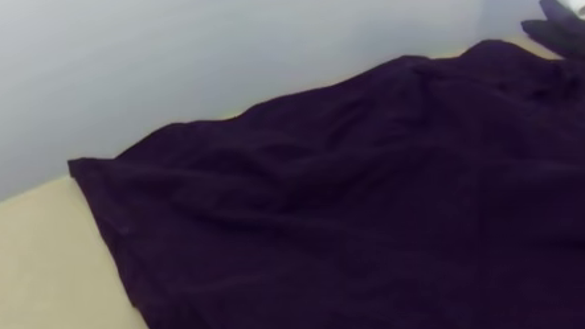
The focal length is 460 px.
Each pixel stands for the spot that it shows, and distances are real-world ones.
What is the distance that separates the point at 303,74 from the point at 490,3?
430mm

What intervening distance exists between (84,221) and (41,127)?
0.802 ft

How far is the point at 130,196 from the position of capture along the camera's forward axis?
1.202 feet

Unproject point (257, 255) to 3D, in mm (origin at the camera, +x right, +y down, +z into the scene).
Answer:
(-22, 58, 289)

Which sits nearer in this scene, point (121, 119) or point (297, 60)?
point (121, 119)

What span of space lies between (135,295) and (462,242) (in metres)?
0.214

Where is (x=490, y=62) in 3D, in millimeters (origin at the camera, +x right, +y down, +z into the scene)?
(237, -124, 494)

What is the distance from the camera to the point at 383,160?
33.2 centimetres

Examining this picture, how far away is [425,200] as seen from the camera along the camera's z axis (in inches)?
12.17

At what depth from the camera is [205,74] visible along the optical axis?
610mm

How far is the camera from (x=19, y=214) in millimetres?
392

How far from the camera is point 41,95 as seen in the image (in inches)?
20.38

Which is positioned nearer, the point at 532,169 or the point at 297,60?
the point at 532,169

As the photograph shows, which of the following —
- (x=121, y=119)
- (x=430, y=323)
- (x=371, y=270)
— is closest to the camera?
(x=430, y=323)

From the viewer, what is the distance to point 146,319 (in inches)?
9.90

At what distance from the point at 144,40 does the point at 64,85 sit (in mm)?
119

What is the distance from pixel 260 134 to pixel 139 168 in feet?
0.358

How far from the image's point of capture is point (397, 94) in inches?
17.47

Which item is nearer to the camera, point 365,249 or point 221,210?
point 365,249

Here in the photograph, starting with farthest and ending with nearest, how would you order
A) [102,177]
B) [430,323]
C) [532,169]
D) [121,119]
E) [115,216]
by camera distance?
[121,119]
[102,177]
[115,216]
[532,169]
[430,323]

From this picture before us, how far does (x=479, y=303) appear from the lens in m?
0.237

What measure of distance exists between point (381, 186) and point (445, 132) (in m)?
0.097

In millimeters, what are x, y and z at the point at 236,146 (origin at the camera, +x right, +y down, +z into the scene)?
(-44, -15, 363)
